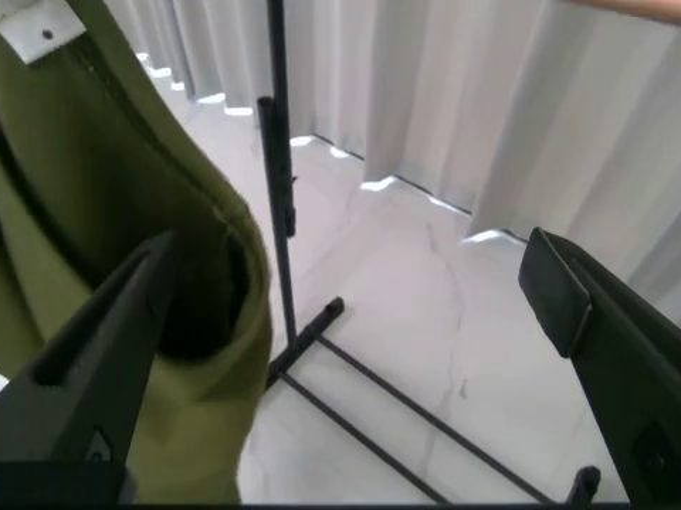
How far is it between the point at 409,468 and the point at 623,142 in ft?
2.935

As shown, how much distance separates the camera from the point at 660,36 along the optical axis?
3.014 ft

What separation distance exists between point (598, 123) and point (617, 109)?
0.054 metres

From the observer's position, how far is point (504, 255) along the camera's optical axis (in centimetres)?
145.8

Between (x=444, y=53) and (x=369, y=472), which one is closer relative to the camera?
(x=369, y=472)

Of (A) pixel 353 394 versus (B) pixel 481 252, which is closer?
(A) pixel 353 394

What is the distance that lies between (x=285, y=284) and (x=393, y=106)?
0.729 m

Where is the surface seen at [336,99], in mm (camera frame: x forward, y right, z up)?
(1574, -13, 534)

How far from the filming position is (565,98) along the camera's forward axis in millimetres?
1116

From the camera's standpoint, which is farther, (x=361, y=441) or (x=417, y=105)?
(x=417, y=105)

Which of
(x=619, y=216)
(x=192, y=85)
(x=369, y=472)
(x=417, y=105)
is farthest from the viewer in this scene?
(x=192, y=85)

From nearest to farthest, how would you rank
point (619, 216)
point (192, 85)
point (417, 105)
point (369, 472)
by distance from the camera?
1. point (369, 472)
2. point (619, 216)
3. point (417, 105)
4. point (192, 85)

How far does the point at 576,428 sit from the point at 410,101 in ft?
3.283

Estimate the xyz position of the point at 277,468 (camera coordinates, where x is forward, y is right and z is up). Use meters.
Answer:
(1.035, -0.144, -0.487)

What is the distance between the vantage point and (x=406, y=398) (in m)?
1.140

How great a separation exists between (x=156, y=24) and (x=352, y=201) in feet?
3.452

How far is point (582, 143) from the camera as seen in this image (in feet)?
3.789

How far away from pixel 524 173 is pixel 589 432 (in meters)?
0.685

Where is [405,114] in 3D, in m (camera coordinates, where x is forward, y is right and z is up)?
(1.447, 0.201, 0.443)

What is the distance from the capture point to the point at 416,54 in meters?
1.297

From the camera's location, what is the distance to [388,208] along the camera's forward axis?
1571mm

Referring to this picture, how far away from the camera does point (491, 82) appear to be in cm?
120.4

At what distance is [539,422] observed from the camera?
112.5 centimetres
